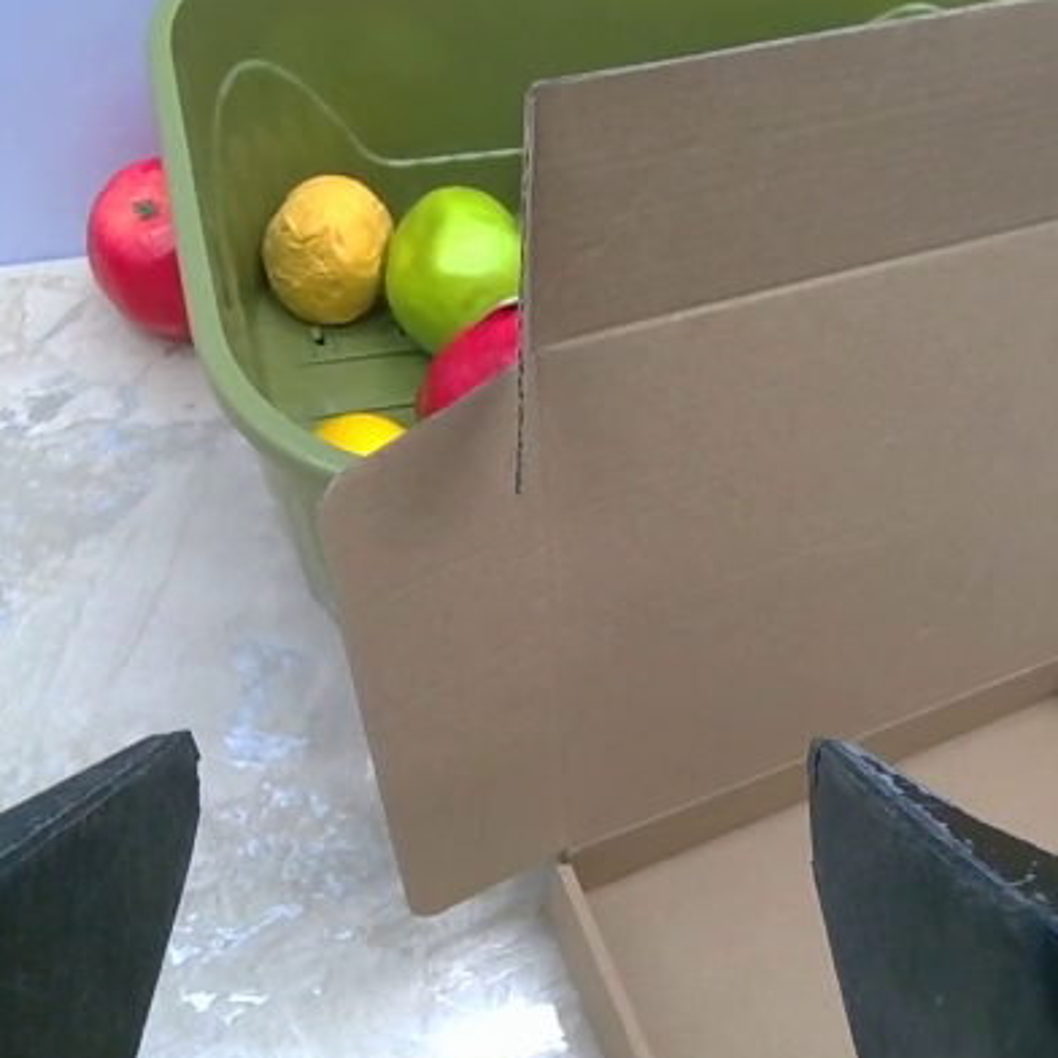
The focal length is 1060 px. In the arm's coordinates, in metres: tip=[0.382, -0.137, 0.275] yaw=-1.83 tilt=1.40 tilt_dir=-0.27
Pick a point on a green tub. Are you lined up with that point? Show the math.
Green tub: at (373, 55)
Spot straight below the gripper: (468, 1046)
Gap right in the picture ≈ -0.059 m
Gap up in the picture ≈ 0.374 m
Picture right, in the arm's axes = (cos(yaw), sin(yaw)) = (cos(-1.83), sin(-1.83)) = (-0.256, -0.967)
Picture up, in the arm's axes = (-sin(yaw), cos(yaw)) = (0.967, -0.256)
Move = gap right × picture right + gap up × picture up = -0.059 × (-0.256, -0.967) + 0.374 × (0.967, -0.256) = (0.377, -0.039) m
Goal = tip + move = (0.382, -0.137) + (0.377, -0.039) = (0.759, -0.176) m
Distance to move = √(0.377² + (-0.039)²) = 0.379 m
Lined up (within 0.02 m)? 0.379 ≥ 0.02, so no
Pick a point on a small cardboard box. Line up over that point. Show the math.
Small cardboard box: at (962, 344)
Spot straight below the gripper: (468, 1046)
Gap right in the picture ≈ 0.121 m
Gap up in the picture ≈ 0.145 m
Picture right, in the arm's axes = (cos(yaw), sin(yaw)) = (cos(-1.83), sin(-1.83)) = (-0.256, -0.967)
Picture up, in the arm's axes = (-sin(yaw), cos(yaw)) = (0.967, -0.256)
Move = gap right × picture right + gap up × picture up = 0.121 × (-0.256, -0.967) + 0.145 × (0.967, -0.256) = (0.109, -0.154) m
Goal = tip + move = (0.382, -0.137) + (0.109, -0.154) = (0.491, -0.291) m
Distance to move = √(0.109² + (-0.154)²) = 0.189 m
Lined up before moving (within 0.02 m)? 0.189 ≥ 0.02, so no
